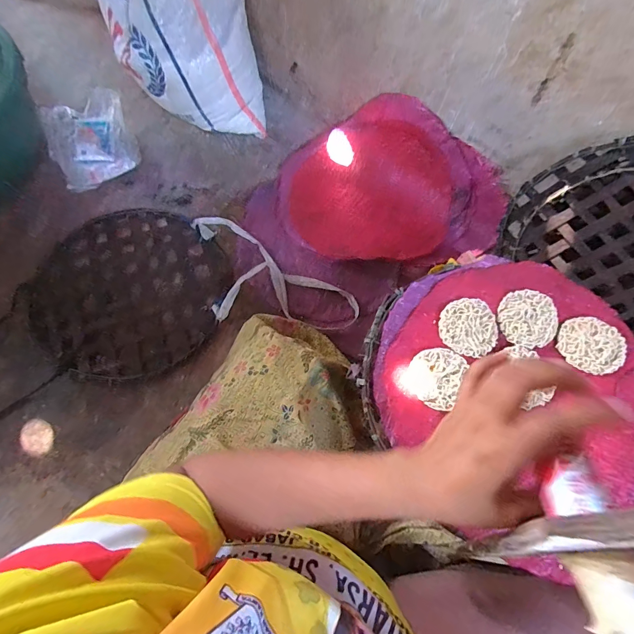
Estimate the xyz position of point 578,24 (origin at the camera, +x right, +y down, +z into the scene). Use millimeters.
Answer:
(339, -378, 470)

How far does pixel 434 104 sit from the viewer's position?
0.673m

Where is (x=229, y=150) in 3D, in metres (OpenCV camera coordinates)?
(-0.204, -0.389, 0.850)

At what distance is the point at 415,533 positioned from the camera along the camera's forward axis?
468 mm

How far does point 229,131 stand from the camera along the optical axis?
847 millimetres

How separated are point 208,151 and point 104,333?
48.0 cm

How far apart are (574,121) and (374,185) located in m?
0.359

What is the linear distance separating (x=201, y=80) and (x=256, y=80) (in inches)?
5.48

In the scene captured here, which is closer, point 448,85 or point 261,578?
point 261,578

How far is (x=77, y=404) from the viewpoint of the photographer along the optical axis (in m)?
0.621

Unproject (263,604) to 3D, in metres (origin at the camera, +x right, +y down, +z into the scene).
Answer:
(-0.034, 0.183, 0.231)

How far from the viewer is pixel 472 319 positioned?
468mm

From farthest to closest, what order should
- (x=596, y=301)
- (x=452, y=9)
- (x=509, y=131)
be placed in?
(x=509, y=131), (x=452, y=9), (x=596, y=301)

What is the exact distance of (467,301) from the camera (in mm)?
477

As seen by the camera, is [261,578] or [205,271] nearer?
[261,578]

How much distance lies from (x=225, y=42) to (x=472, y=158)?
1.776 ft

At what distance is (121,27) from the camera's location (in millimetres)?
685

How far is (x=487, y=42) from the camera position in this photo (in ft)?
1.807

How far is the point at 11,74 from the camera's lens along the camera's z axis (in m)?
0.658

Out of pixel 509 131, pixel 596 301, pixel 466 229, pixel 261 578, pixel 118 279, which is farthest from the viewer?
pixel 466 229

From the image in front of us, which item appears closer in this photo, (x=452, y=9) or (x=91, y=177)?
(x=452, y=9)

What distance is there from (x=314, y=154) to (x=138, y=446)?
0.690m

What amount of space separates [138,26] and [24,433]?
2.395 ft
